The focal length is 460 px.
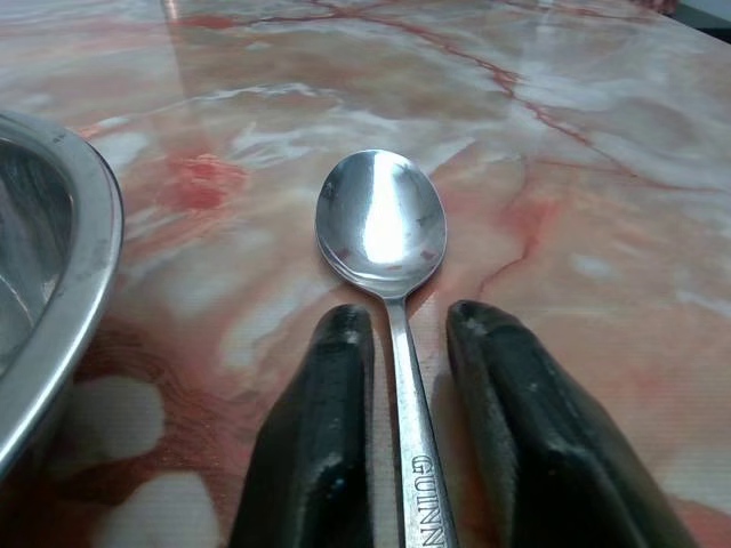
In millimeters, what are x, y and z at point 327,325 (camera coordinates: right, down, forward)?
(-8, 12, 98)

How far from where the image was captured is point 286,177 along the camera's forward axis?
0.18m

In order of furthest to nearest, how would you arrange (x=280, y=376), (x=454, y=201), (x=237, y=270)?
(x=454, y=201)
(x=237, y=270)
(x=280, y=376)

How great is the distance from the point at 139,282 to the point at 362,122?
0.13 meters

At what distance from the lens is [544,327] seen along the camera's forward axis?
0.401ft

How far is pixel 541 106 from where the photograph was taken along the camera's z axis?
243mm

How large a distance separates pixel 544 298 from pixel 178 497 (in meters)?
0.10

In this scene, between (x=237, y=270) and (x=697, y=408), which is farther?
(x=237, y=270)

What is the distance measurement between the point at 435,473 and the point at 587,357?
52 mm

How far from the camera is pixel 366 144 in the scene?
0.675ft

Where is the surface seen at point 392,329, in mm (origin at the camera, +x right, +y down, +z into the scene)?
(7, 15, 120)

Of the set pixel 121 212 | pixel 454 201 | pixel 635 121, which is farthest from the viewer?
pixel 635 121

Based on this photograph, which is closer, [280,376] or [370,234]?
[280,376]

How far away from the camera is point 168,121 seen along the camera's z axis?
0.739ft

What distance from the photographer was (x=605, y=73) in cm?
28.8

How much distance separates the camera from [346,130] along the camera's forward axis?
21.7 centimetres

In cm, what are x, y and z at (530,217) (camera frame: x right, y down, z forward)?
(5.9, -1.9, 16.2)

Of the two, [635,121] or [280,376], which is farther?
[635,121]

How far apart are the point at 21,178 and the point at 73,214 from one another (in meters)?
0.04

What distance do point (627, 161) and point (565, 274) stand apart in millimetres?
91

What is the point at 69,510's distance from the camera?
8.7 cm

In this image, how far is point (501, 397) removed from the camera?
6.9cm

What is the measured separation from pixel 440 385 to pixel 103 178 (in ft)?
0.28
